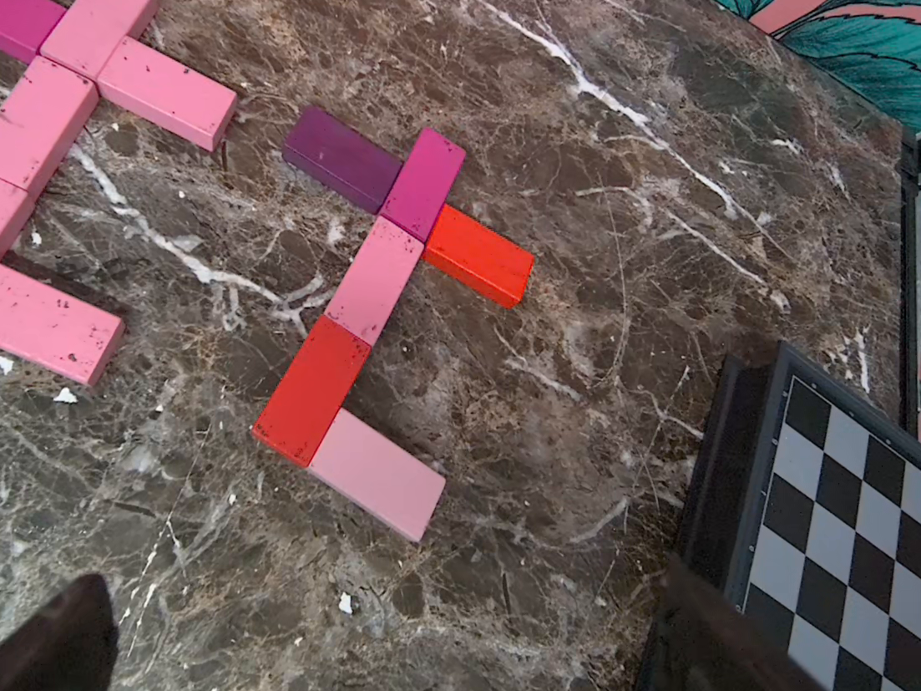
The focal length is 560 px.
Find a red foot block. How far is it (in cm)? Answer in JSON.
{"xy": [297, 417], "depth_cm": 25.8}
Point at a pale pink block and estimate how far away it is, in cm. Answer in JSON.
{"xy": [358, 462], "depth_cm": 25.9}
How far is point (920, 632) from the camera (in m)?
0.292
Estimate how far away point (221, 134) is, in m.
0.301
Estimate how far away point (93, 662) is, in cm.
8.7
